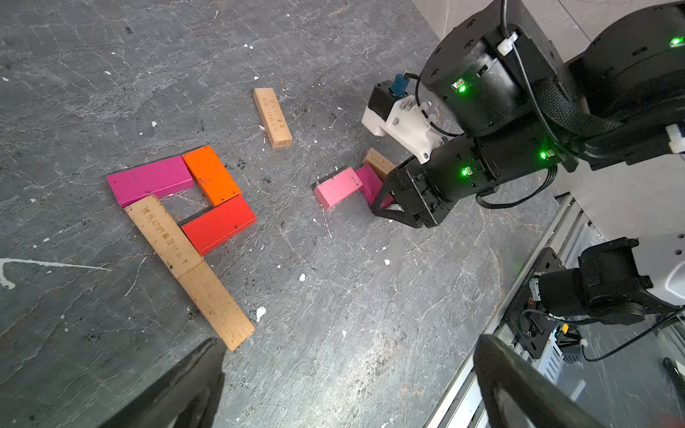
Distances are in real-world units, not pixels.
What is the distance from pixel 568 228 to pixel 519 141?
1.598ft

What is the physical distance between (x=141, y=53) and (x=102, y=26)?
0.045 meters

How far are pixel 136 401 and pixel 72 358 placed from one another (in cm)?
20.2

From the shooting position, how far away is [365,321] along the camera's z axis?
0.293 metres

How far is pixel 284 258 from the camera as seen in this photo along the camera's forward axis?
282mm

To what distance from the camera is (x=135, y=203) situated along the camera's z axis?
0.233m

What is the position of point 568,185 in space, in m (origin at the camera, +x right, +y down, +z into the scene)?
(0.535, -0.063, 0.592)

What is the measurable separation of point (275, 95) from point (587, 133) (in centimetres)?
31.6

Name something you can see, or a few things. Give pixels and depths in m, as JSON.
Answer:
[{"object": "green indicator lights", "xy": [462, 88], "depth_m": 0.179}]

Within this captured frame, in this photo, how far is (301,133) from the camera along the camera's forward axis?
35.1 cm

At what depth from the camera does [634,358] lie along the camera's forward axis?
462 millimetres

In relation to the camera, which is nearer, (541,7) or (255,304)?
(255,304)

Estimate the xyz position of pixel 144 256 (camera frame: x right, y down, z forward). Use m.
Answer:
(-0.174, 0.035, 0.235)

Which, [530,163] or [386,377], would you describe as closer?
[530,163]

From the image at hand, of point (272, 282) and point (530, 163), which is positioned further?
point (272, 282)

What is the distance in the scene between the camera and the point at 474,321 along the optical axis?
353 millimetres

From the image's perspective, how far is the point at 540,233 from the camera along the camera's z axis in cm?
49.4

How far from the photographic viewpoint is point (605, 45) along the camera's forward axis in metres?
0.171
